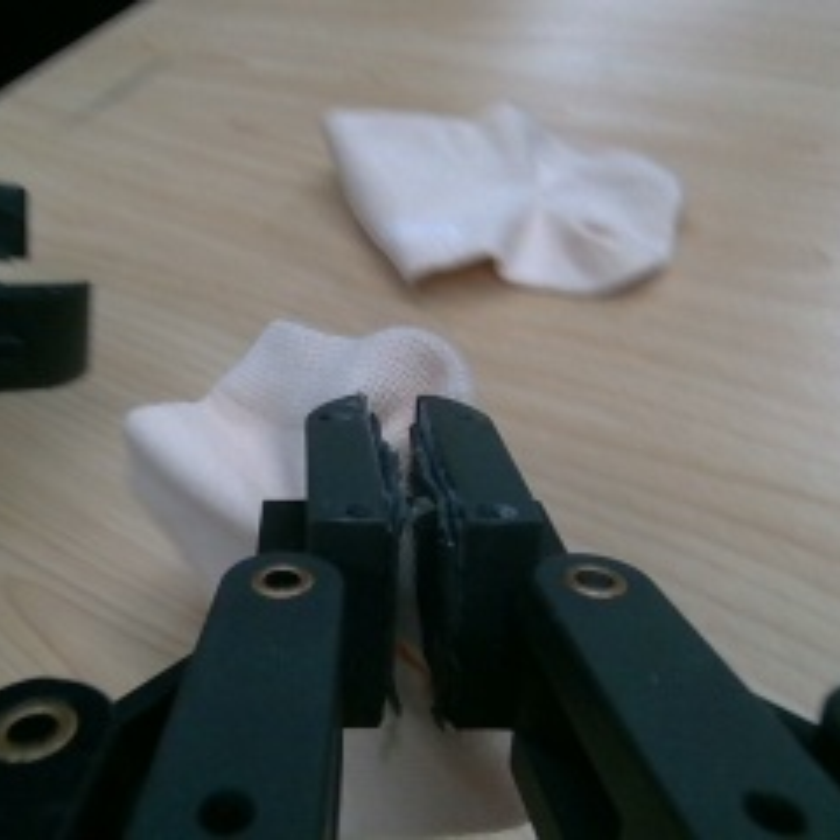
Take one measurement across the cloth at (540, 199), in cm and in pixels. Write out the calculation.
Physical size: about 11.8 cm
Edges: (343, 186), (682, 209)
Size in the image = sqrt((682 - 343)^2 + (209 - 186)^2) = 340 px
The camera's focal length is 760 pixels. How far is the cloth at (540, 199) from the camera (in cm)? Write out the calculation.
Distance from the camera = focal length * physical size / size in the image = 760 * 11.8 / 340 = 26.4 cm
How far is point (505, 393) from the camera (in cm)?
22.9
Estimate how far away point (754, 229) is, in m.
0.26
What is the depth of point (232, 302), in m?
0.28
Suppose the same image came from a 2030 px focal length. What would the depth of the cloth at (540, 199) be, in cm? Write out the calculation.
Distance from the camera = focal length * physical size / size in the image = 2030 * 11.8 / 340 = 70.5 cm
